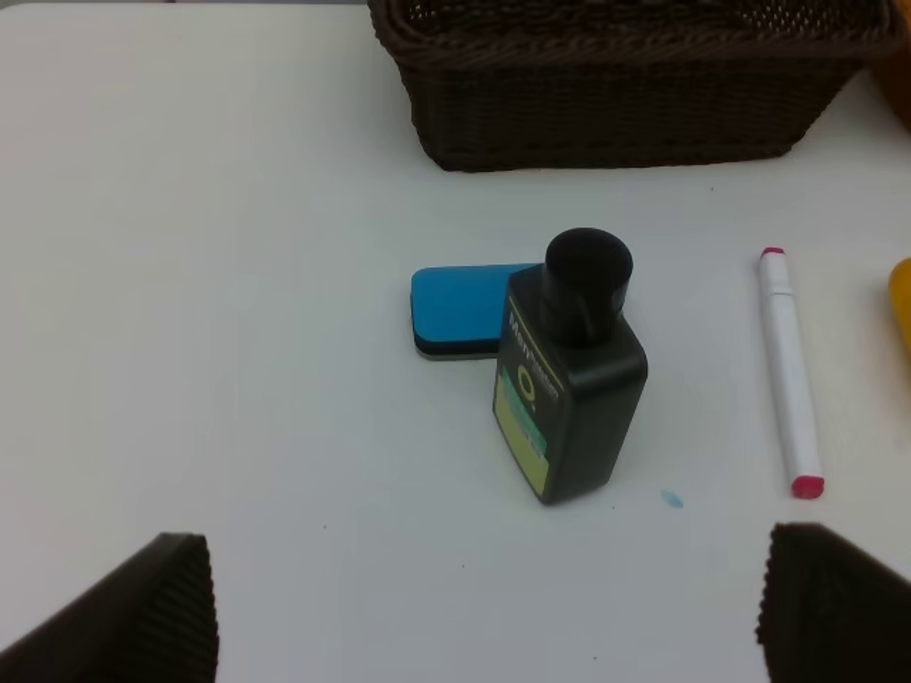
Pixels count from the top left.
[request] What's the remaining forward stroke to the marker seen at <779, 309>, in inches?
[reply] 13.0 in
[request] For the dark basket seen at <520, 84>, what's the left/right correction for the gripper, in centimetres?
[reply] 2.9 cm right
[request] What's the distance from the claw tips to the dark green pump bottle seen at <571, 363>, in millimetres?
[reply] 205 mm
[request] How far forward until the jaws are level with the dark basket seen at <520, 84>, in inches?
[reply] 14.7 in
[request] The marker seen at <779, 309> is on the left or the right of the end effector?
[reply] right
